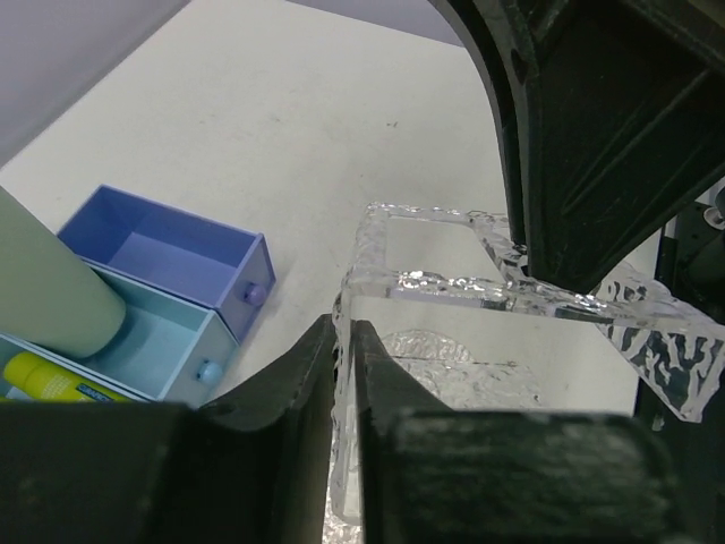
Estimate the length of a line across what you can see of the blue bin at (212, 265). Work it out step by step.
True size ≈ 18.2 cm
Edge pixels: (88, 202), (267, 297)
Size in pixels = √((267 - 88)² + (297 - 202)²) = 203 px
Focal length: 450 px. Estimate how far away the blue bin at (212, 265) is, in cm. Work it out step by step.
Depth = focal length · true size / size in pixels = 450 · 18.2 / 203 = 40.3 cm
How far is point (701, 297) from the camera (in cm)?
41.1
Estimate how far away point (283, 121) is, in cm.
54.0
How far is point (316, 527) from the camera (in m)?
0.117
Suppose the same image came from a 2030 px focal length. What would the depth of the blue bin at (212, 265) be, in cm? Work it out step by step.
Depth = focal length · true size / size in pixels = 2030 · 18.2 / 203 = 182.0 cm
